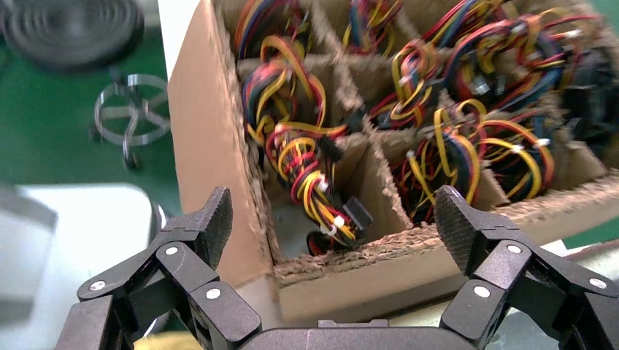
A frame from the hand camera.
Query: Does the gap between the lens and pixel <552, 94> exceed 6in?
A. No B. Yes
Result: B
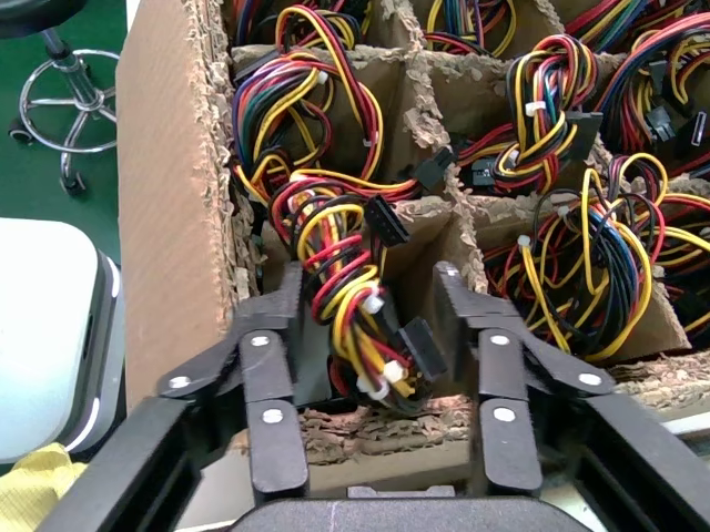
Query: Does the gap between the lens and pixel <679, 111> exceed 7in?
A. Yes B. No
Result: A
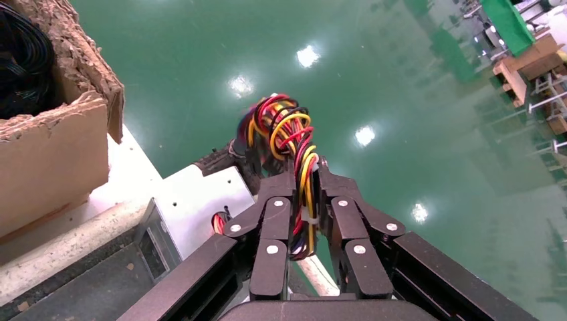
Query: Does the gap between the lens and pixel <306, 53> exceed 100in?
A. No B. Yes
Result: A
